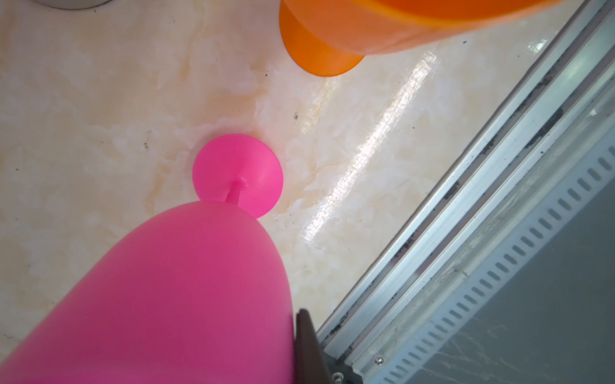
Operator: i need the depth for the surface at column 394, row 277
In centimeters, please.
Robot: 26.6cm.
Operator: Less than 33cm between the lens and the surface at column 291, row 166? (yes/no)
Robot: Yes.
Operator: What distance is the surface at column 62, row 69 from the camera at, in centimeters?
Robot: 17.7cm.
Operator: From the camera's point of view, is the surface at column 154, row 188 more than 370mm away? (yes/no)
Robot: No.
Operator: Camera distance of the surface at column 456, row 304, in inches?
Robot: 11.0in.
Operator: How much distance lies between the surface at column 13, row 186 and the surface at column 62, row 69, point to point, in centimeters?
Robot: 11.4cm.
